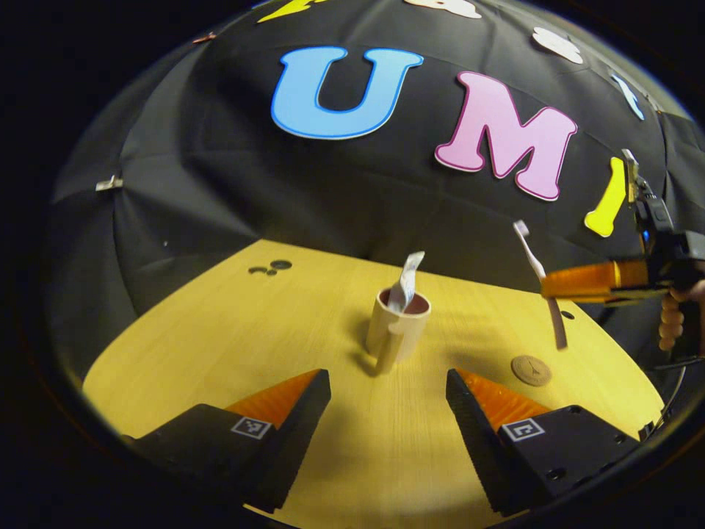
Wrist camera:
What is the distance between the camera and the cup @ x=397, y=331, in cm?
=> 22.7
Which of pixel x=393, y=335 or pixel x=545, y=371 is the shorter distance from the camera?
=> pixel x=393, y=335
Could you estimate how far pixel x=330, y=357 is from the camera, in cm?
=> 30.1
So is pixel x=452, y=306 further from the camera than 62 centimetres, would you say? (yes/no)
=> No.
